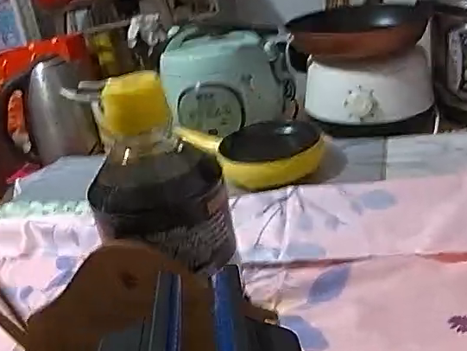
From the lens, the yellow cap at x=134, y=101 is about 26.3 cm away.
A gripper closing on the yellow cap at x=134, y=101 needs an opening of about 3.3 cm.
